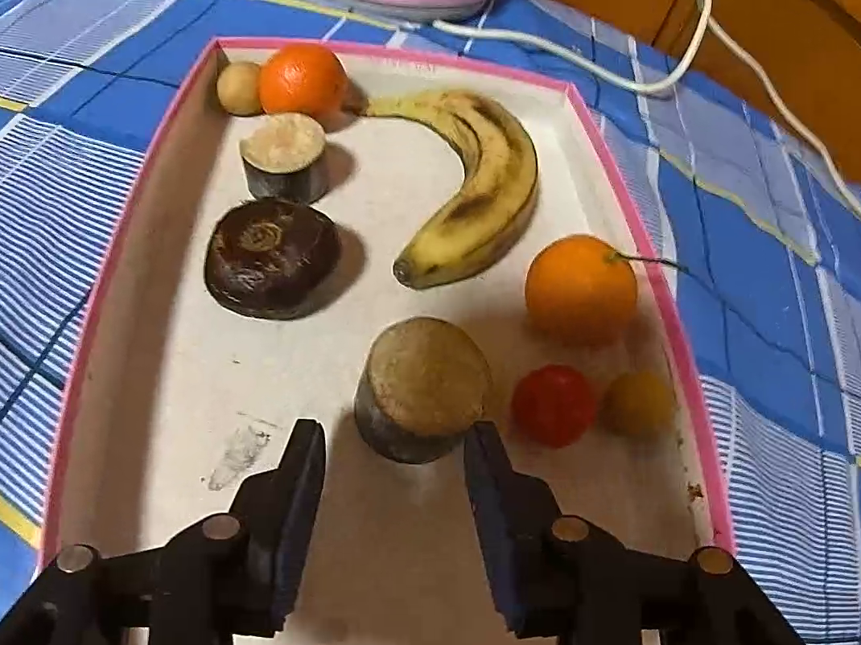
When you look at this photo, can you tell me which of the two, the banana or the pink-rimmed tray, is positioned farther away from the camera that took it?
It's the banana.
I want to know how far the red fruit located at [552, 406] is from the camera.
Estimated at 138 mm.
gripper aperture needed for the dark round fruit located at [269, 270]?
Around 41 mm across.
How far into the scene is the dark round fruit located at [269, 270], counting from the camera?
The dark round fruit located at [269, 270] sits about 143 mm away.
